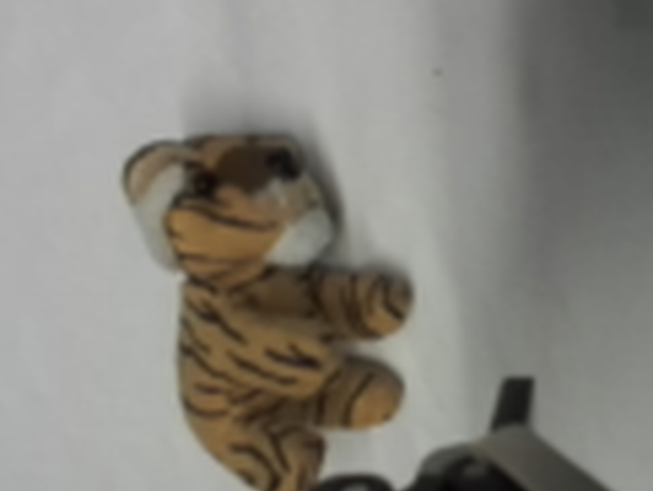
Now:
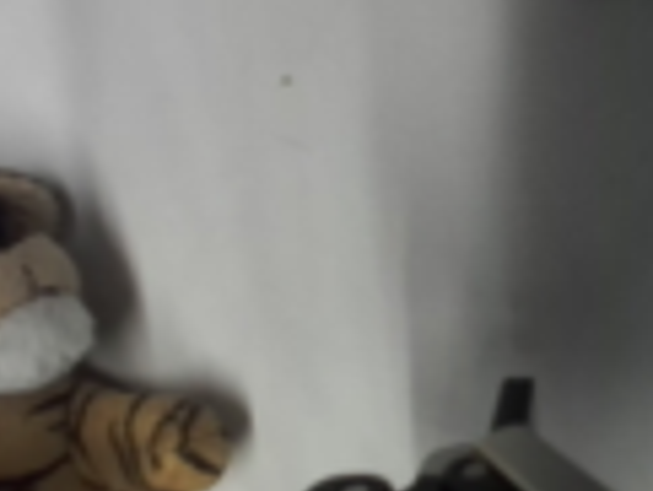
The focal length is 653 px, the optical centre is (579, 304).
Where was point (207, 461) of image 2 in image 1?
[399, 311]
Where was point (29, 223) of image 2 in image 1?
[299, 165]
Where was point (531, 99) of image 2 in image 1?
[589, 77]
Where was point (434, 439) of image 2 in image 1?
[530, 300]
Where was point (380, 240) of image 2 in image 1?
[496, 170]
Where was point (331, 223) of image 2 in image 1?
[465, 161]
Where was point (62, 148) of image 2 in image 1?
[299, 119]
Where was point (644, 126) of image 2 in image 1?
out of view
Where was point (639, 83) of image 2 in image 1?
out of view
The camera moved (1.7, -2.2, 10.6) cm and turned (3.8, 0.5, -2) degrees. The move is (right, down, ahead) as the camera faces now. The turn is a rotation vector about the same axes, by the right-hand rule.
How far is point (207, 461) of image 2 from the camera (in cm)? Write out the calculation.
Match in image 1: (399, 311)
Lens distortion: small
Without the rotation = (399, 311) rotated by (-3.8, -0.5, 2) degrees = (391, 348)
Parallax in x = 391 - 207 = 184 px
Pixels from centre = 391 - 579 = -188 px
Depth = (focal length * move right - pixels from centre * move ahead) / parallax = (653 * 1.7 - (-188) * 10.6) / 184 = (1110.1 - (-1992.8)) / 184 = 3102.9 / 184 = 16.9 cm
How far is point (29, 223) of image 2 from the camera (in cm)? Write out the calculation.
Match in image 1: (299, 165)
Lens distortion: small
Without the rotation = (299, 165) rotated by (-3.8, -0.5, 2) degrees = (300, 200)
Parallax in x = 300 - 29 = 271 px
Pixels from centre = 300 - 579 = -279 px
Depth = (focal length * move right - pixels from centre * move ahead) / parallax = (653 * 1.7 - (-279) * 10.6) / 271 = (1110.1 - (-2957.4)) / 271 = 4067.5 / 271 = 15.0 cm
